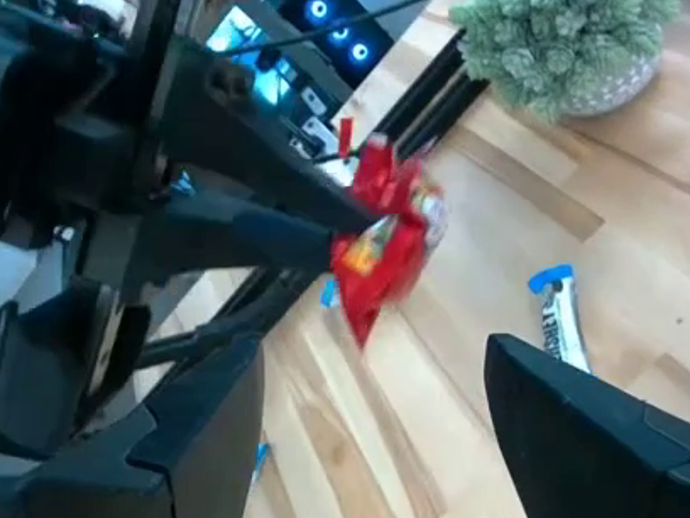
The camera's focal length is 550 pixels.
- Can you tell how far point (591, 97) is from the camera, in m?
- 0.410 meters.
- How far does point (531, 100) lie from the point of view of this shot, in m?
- 0.400 meters.
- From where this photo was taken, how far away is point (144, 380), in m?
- 0.729 meters.
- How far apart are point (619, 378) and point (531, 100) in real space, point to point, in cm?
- 20.0 centimeters.
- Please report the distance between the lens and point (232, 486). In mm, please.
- 81 millimeters.
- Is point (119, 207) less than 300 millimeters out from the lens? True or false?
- True.
